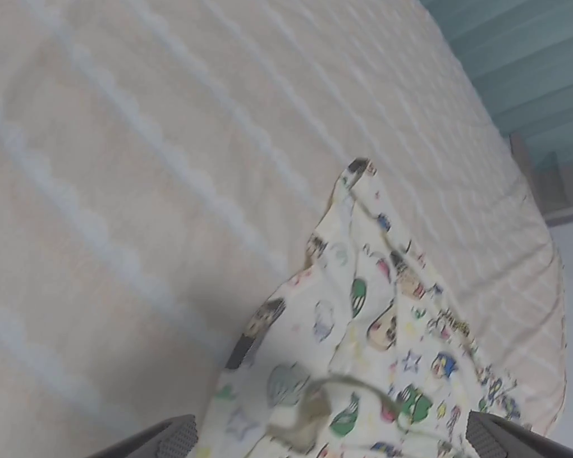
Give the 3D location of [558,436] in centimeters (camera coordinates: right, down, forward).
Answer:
(78.7, 58.5, 47.6)

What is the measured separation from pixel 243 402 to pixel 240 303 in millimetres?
70

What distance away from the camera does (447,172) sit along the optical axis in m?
0.49

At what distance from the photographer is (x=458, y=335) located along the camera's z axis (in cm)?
33.3

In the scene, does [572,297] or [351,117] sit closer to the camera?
[351,117]

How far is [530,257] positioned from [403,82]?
1.767ft

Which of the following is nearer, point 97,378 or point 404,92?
point 97,378

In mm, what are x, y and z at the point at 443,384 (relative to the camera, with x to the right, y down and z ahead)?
(199, 195, 301)

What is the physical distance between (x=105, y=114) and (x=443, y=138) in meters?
0.56

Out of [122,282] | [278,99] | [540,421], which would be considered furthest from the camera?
[540,421]

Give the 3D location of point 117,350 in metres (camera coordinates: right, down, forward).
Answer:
(-0.104, 0.068, 0.153)

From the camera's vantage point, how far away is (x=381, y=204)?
12.11 inches

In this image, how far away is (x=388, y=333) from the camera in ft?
0.90

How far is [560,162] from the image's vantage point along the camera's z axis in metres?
1.14

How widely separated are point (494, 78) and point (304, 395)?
4.928ft

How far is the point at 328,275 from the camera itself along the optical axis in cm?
25.3

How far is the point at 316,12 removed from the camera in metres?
0.38

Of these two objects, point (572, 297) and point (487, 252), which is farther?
point (572, 297)

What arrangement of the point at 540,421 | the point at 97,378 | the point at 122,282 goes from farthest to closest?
the point at 540,421 → the point at 122,282 → the point at 97,378

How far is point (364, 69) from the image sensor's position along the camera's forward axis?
0.41 metres

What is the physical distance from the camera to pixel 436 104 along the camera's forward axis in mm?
559

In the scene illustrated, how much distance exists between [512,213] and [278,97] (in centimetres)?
76.1

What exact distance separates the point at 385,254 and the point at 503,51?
131.2cm
